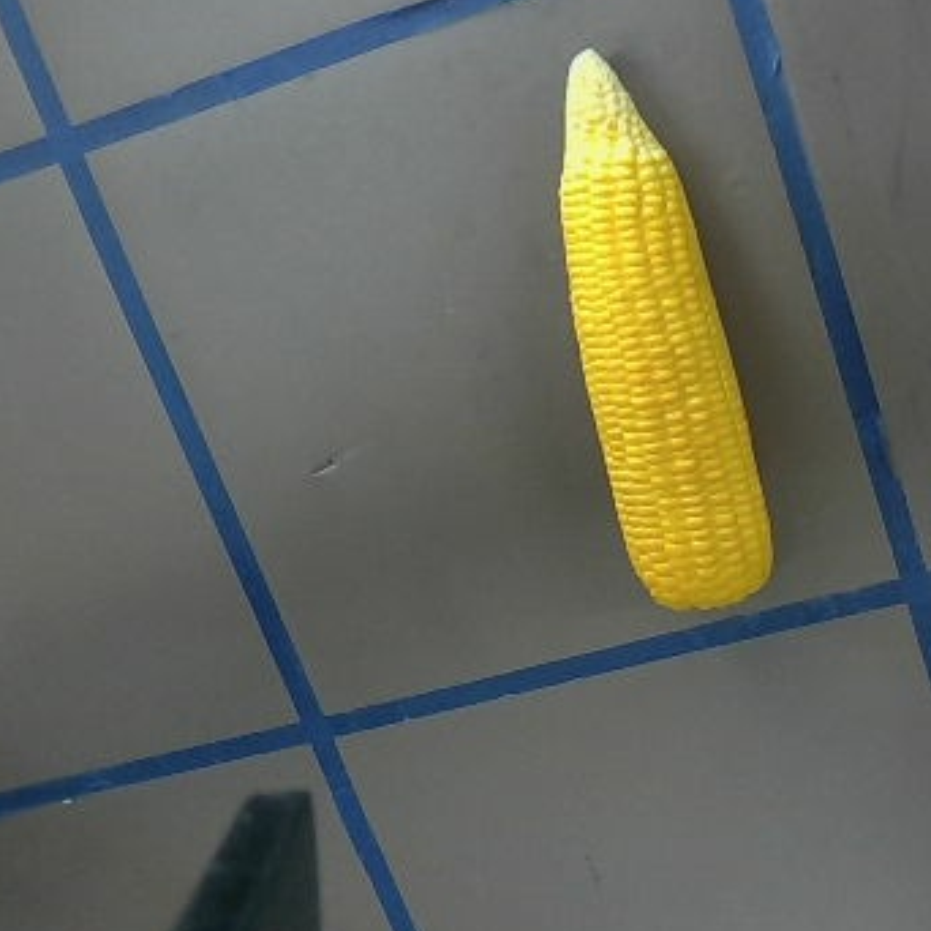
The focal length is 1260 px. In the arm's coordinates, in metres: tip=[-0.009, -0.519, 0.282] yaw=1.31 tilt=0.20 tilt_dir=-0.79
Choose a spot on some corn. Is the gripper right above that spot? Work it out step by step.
Corn: pixel (660, 379)
Going straight down, the gripper lands at: (713, 328)
Error right in the picture ≈ -0.016 m
Error up in the picture ≈ -0.015 m
Picture right, in the arm's axes = (cos(yaw), sin(yaw)) = (cos(1.31), sin(1.31)) = (0.258, 0.966)
Picture up, in the arm's axes = (-sin(yaw), cos(yaw)) = (-0.966, 0.258)
Move = error right * picture right + error up * picture up = -0.016 * (0.258, 0.966) + (-0.015) * (-0.966, 0.258) = (0.010, -0.019) m
Target = tip + move = (-0.009, -0.519) + (0.010, -0.019) = (0.001, -0.538) m
Distance to move = sqrt(0.010^2 + (-0.019)^2) = 0.021 m
Lined up (within 0.02 m)? 0.021 >= 0.02, so no
